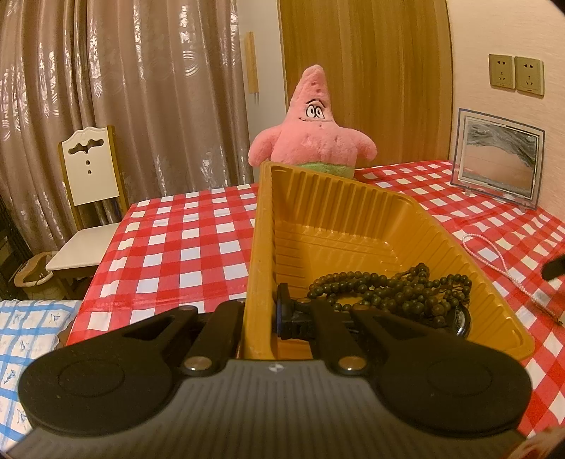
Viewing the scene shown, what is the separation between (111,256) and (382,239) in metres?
0.391

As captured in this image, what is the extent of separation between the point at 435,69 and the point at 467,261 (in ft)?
2.037

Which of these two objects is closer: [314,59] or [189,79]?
[314,59]

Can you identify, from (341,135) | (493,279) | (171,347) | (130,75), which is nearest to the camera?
(171,347)

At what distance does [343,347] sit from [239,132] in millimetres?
1338

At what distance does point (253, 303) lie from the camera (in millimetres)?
108

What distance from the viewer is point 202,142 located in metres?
1.281

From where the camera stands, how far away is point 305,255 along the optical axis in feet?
0.876

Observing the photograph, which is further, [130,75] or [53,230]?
[53,230]

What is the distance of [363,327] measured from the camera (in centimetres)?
8.0

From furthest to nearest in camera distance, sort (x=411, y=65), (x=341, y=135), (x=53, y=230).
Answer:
(x=53, y=230) → (x=411, y=65) → (x=341, y=135)

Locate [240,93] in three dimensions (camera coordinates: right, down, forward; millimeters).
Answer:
(-176, -654, 1192)

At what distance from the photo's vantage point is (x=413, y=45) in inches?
19.08

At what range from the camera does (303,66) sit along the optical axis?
1.557 feet

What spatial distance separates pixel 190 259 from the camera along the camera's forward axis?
0.332 meters

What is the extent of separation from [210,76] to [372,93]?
3.008ft

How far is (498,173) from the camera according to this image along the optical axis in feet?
1.301

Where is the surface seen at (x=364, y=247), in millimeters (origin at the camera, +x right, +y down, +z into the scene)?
(107, 28, 305)

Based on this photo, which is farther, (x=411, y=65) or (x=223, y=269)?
(x=411, y=65)

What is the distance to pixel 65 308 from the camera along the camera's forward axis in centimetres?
59.6

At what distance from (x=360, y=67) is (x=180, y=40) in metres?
1.015

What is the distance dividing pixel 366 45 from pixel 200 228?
53.0cm

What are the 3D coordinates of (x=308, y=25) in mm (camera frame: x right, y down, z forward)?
(69, -415, 432)
